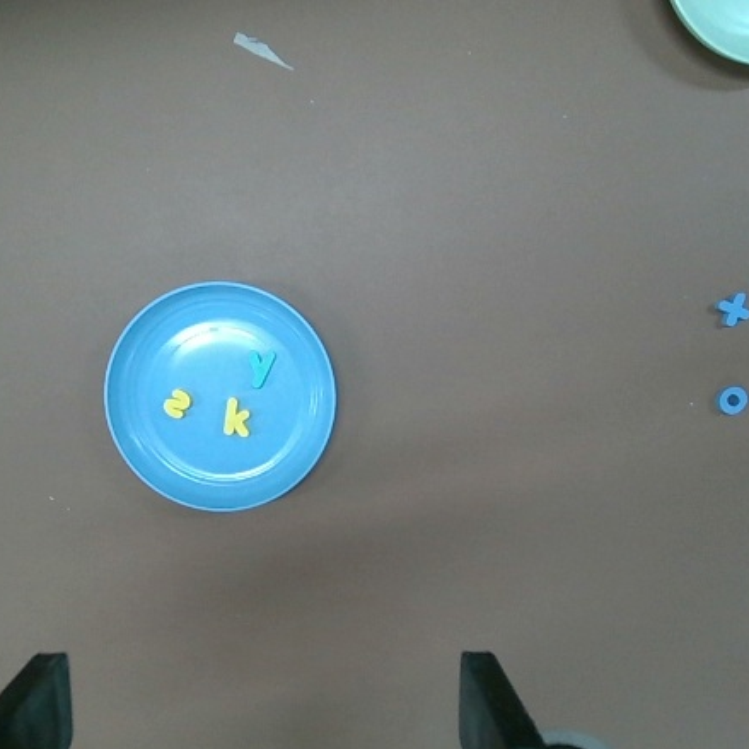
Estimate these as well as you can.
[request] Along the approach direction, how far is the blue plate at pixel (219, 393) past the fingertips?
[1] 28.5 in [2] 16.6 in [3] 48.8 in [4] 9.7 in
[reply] [2]
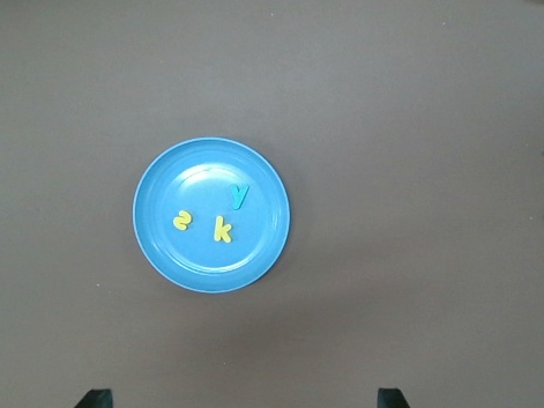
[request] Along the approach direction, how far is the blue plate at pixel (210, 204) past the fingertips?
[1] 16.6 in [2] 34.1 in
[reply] [1]
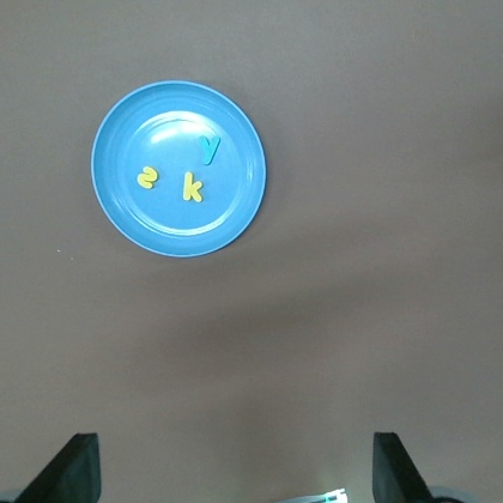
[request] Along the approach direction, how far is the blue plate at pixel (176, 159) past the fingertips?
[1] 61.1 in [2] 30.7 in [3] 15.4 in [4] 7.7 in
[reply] [3]
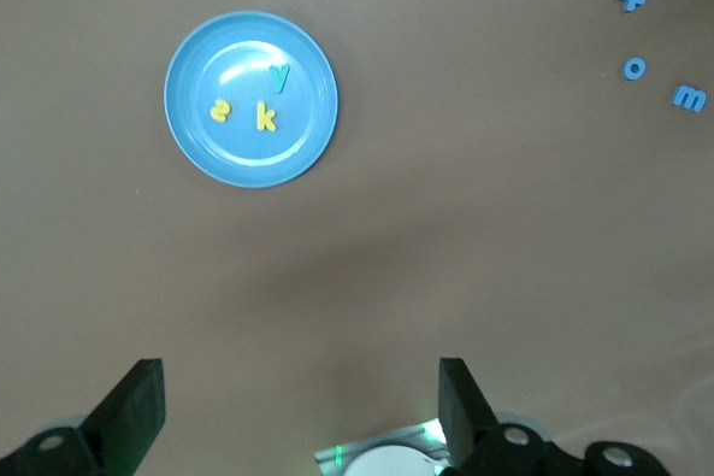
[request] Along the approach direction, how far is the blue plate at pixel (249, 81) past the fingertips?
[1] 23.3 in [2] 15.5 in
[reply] [2]
